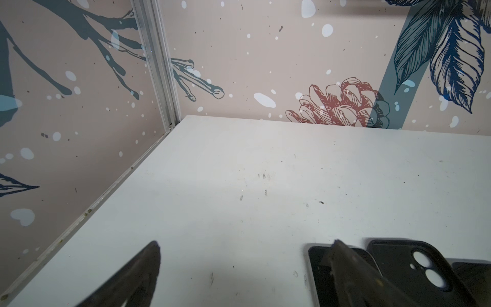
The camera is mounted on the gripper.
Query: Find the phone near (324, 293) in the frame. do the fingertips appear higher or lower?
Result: In the frame, the fingertips appear higher than the phone near (324, 293).
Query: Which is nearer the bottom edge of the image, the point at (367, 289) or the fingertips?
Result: The point at (367, 289) is closer to the bottom edge than the fingertips.
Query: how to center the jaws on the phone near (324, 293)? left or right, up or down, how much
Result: Move 8.0 cm right and 10.6 cm down to align with the phone near (324, 293).
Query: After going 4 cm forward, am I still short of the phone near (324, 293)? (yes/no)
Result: no
